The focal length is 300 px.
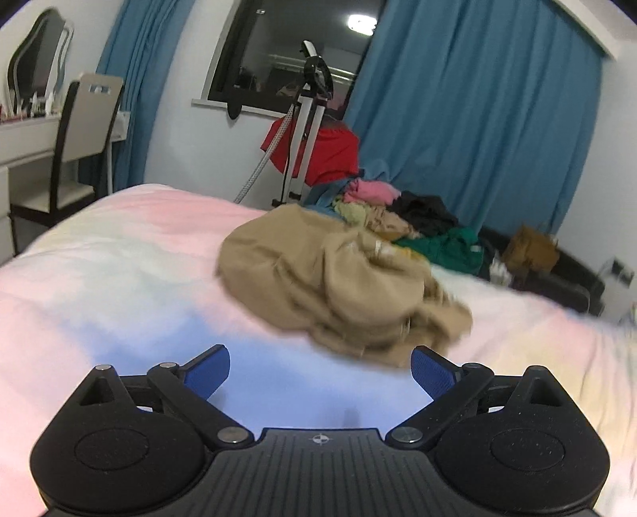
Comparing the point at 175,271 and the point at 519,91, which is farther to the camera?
the point at 519,91

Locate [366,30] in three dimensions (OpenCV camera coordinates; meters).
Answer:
(0.239, -1.350, 1.192)

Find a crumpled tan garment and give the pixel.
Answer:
[339, 278]

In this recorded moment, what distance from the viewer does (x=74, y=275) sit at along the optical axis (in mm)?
215

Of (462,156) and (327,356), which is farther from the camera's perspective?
(462,156)

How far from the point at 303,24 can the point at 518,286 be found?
174.2 centimetres

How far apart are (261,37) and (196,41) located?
0.367 metres

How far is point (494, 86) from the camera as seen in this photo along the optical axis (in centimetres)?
115.1

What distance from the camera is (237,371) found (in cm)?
21.0

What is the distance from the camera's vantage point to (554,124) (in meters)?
1.193

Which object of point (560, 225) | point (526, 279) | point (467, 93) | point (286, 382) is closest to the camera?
point (286, 382)

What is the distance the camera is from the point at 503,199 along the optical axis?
1442 mm

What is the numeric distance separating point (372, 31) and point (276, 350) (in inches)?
67.61

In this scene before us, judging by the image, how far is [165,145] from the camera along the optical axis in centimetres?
136.1

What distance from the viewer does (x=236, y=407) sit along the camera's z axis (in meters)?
0.181

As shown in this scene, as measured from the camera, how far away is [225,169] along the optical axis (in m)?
1.433

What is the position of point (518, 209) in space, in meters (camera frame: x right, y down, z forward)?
(1.188, -0.405, 1.469)

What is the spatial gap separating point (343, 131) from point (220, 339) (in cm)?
105.5
